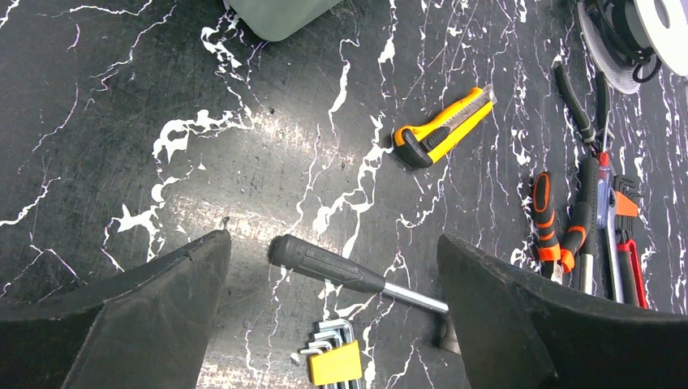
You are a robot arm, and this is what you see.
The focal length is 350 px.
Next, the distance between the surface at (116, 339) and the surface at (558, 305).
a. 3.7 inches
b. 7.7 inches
a. 3.7 inches
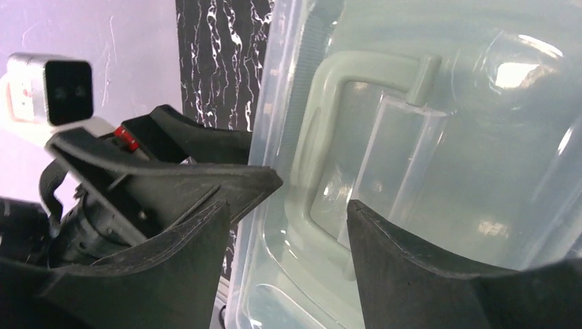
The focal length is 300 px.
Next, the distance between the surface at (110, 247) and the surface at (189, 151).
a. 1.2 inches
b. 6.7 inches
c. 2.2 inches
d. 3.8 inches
d. 3.8 inches
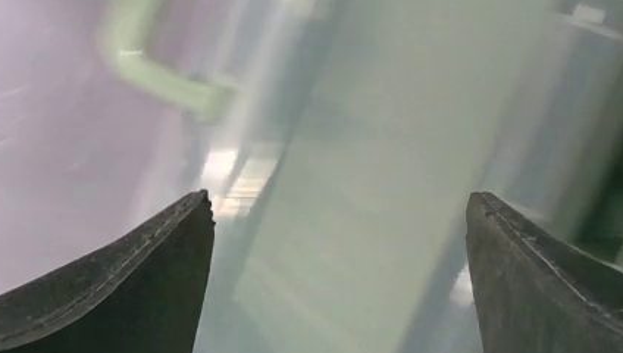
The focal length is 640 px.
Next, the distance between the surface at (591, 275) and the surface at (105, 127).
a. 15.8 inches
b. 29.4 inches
b. 29.4 inches
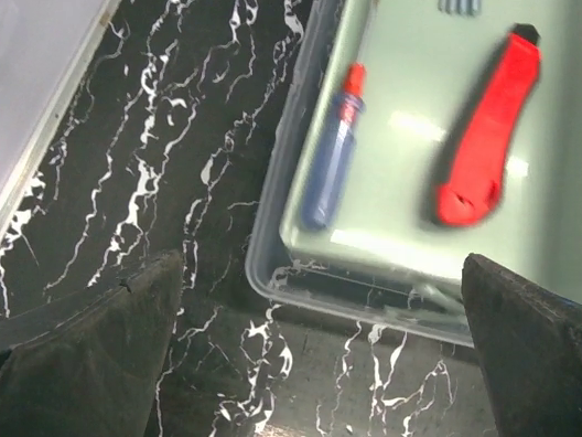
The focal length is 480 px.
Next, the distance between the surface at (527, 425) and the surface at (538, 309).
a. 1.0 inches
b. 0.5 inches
a. 1.0 inches
